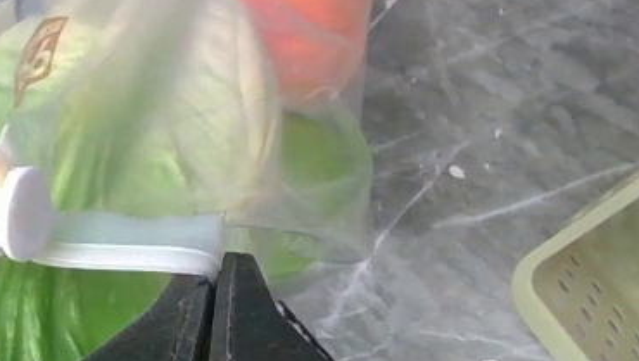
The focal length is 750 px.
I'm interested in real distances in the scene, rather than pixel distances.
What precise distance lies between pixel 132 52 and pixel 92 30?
0.01m

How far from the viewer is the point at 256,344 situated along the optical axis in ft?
0.30

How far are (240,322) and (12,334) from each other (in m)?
0.07

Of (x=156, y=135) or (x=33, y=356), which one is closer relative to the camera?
(x=33, y=356)

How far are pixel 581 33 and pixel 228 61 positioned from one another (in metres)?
0.23

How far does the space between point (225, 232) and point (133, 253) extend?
0.066ft

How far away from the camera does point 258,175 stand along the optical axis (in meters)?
0.18

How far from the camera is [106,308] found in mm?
155

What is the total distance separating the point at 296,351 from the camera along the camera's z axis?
9.0 cm

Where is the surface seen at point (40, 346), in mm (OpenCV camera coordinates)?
(-56, 33, 147)

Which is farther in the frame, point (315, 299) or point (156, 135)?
point (315, 299)

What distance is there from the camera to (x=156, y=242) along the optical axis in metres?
0.14

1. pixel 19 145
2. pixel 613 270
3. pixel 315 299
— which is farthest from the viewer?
pixel 315 299

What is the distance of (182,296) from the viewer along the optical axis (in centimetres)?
11.2

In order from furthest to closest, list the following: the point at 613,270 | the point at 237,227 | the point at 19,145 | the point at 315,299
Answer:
the point at 315,299 > the point at 613,270 > the point at 237,227 > the point at 19,145

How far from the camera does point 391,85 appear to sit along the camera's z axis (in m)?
0.40

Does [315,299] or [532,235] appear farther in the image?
[315,299]

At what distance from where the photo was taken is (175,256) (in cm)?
13.2

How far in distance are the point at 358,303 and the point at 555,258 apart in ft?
0.48

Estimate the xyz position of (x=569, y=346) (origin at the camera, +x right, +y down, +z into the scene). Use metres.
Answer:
(0.096, 0.065, 0.302)

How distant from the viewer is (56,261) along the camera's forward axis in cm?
13.5

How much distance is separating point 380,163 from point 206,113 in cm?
24.0

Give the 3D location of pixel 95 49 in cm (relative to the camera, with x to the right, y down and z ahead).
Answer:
(-5.1, -3.0, 16.6)
